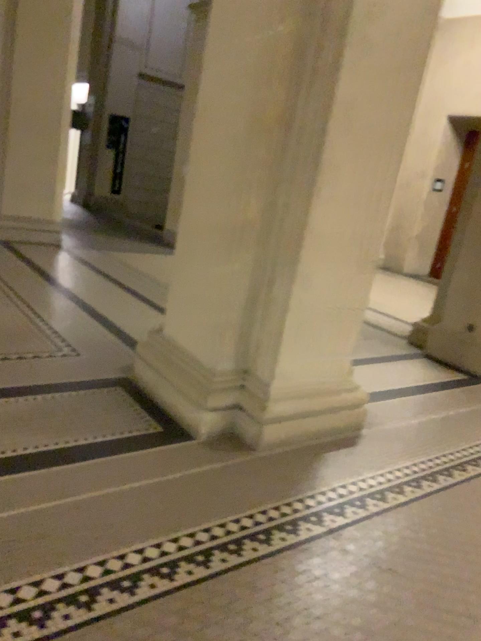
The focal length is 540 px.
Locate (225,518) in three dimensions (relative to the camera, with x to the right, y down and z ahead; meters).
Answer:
(-0.05, 0.71, 1.87)

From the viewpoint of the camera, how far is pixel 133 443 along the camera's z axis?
2.26 metres

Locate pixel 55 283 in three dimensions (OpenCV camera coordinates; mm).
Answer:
(-1566, -259, 4566)

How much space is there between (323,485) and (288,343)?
25.0 inches

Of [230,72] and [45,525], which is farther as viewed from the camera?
[230,72]

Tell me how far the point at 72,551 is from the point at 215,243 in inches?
53.9

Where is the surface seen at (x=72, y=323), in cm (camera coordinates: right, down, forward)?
(-113, 6, 365)

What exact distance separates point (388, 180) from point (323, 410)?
114 cm

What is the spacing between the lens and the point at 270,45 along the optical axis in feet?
7.12

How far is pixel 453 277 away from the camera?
4324mm

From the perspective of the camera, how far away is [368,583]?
169cm

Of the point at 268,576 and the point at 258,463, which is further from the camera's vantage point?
the point at 258,463

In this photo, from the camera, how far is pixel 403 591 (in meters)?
1.68

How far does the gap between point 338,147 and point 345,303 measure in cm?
74

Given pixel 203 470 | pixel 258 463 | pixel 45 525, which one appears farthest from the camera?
pixel 258 463

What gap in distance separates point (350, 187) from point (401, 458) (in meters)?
1.29

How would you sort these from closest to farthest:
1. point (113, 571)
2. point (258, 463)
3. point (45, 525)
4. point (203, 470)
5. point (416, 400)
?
1. point (113, 571)
2. point (45, 525)
3. point (203, 470)
4. point (258, 463)
5. point (416, 400)

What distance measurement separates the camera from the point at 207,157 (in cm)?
246

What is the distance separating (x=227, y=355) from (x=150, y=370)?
466 mm

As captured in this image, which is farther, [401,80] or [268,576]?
[401,80]

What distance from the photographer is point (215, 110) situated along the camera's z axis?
2393 mm

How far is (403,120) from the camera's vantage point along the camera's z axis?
244 cm

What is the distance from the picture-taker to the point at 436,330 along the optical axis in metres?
4.40
